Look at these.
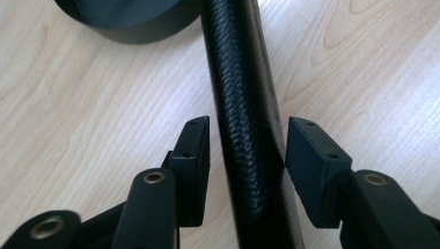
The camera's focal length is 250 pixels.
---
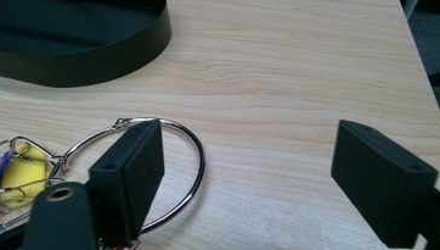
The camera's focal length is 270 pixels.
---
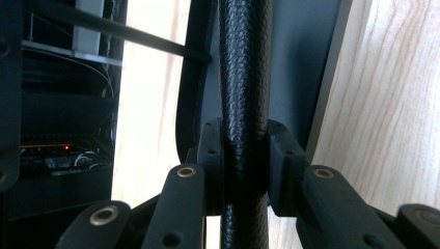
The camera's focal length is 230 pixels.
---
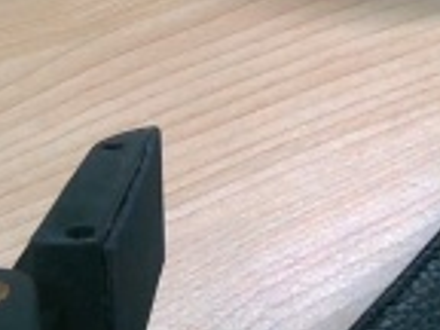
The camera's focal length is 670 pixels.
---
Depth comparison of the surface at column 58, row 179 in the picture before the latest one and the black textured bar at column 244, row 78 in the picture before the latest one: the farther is the surface at column 58, row 179 in the picture before the latest one.
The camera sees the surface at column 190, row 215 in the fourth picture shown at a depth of 0.167 metres.
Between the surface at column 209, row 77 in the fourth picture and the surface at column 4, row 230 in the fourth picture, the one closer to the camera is the surface at column 4, row 230 in the fourth picture.
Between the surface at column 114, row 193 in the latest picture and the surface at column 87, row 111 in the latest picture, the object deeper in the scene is the surface at column 87, row 111 in the latest picture.
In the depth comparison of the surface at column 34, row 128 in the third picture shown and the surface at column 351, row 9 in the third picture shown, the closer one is the surface at column 351, row 9 in the third picture shown.
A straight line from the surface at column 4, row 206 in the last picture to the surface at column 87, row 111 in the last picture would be 0.038 metres long.
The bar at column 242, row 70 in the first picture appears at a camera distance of 0.093 metres.
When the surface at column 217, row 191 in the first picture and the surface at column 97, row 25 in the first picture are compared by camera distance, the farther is the surface at column 97, row 25 in the first picture.
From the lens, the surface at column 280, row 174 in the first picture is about 0.093 metres away.
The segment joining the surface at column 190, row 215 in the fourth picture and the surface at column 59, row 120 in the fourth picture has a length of 0.051 metres.
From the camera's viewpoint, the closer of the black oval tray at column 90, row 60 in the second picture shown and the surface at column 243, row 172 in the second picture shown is the surface at column 243, row 172 in the second picture shown.
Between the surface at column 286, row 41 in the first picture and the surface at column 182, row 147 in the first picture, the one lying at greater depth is the surface at column 286, row 41 in the first picture.
